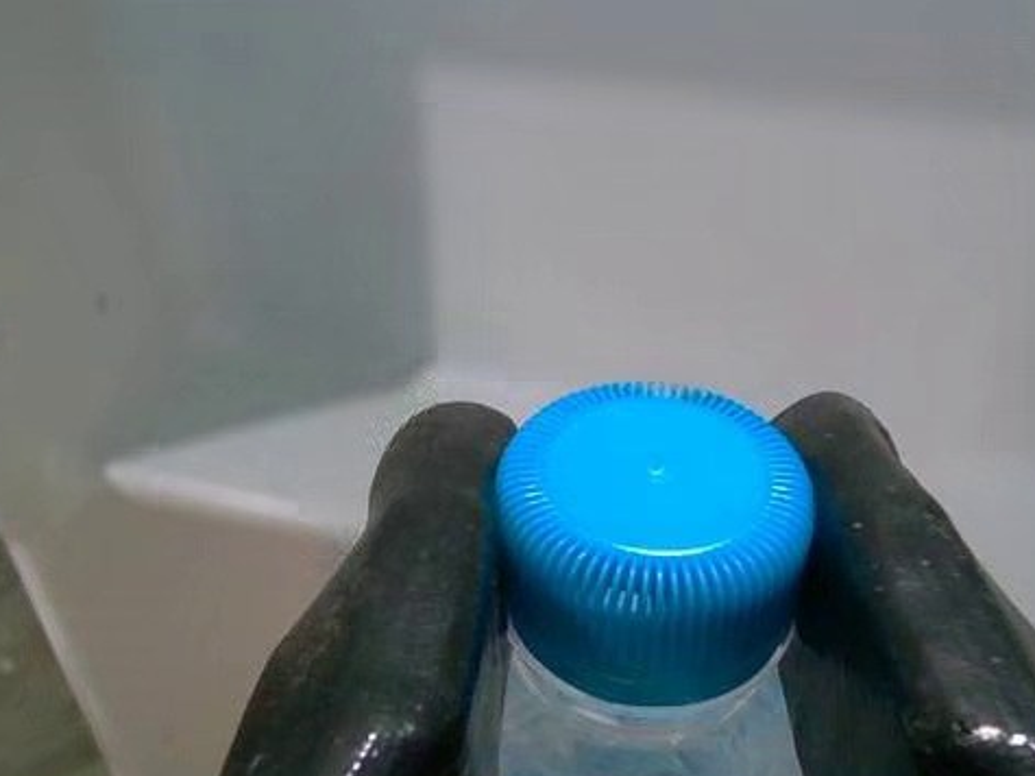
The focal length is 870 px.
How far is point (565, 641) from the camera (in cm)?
7.6
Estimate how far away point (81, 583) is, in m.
0.264
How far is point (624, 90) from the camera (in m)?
0.209
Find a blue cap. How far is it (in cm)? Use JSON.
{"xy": [656, 508], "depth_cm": 7.6}
